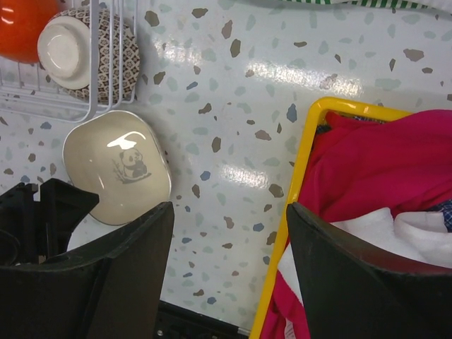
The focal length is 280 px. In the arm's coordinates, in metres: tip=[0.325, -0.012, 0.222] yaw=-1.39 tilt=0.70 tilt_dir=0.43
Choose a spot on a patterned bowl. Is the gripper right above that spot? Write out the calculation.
Patterned bowl: pixel (63, 42)
Spot straight below the gripper: (265, 154)
Gap right in the image ≈ -0.203 m
Gap up in the image ≈ 0.124 m
Image right, in the arm's axes = (cos(yaw), sin(yaw)) = (cos(-1.39), sin(-1.39)) = (0.180, -0.984)
Image up, in the arm's axes = (-sin(yaw), cos(yaw)) = (0.984, 0.180)
Move = gap right × image right + gap up × image up = -0.203 × (0.180, -0.984) + 0.124 × (0.984, 0.180) = (0.085, 0.222) m
New position = tip + move = (0.325, -0.012) + (0.085, 0.222) = (0.410, 0.210) m
Length of the move = √(0.085² + 0.222²) = 0.238 m
Lined up (within 0.02 m)? 0.238 ≥ 0.02, so no
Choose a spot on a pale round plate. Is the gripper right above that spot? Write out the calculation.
Pale round plate: pixel (114, 160)
Spot straight below the gripper: (265, 154)
Gap right in the image ≈ -0.218 m
Gap up in the image ≈ -0.015 m
Image right, in the arm's axes = (cos(yaw), sin(yaw)) = (cos(-1.39), sin(-1.39)) = (0.180, -0.984)
Image up, in the arm's axes = (-sin(yaw), cos(yaw)) = (0.984, 0.180)
Move = gap right × image right + gap up × image up = -0.218 × (0.180, -0.984) + (-0.015) × (0.984, 0.180) = (-0.054, 0.212) m
New position = tip + move = (0.325, -0.012) + (-0.054, 0.212) = (0.271, 0.200) m
Length of the move = √((-0.054)² + 0.212²) = 0.219 m
Lined up (within 0.02 m)? 0.219 ≥ 0.02, so no
